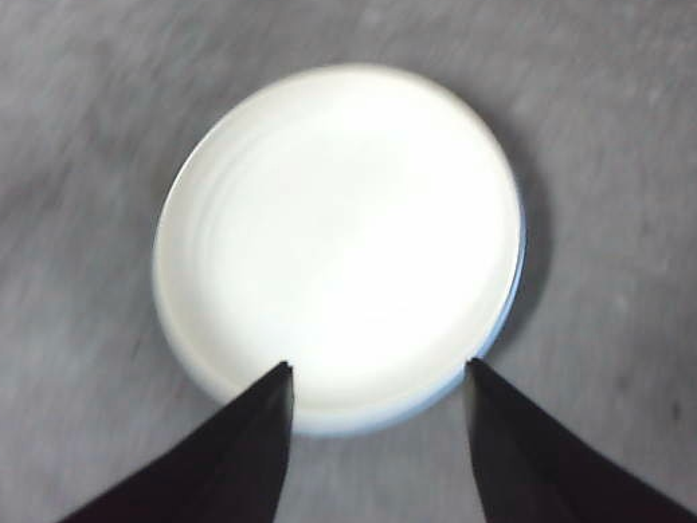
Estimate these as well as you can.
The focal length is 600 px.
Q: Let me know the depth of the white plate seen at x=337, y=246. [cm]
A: roughly 34.8 centimeters
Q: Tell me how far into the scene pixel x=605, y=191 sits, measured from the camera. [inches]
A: roughly 12.2 inches
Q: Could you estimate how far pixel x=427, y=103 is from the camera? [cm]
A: roughly 33.1 centimeters
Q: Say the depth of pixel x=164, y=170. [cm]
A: roughly 41.9 centimeters
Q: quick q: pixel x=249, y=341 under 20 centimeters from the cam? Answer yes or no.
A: no
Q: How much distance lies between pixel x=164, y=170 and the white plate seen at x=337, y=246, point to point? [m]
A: roughly 0.149 meters
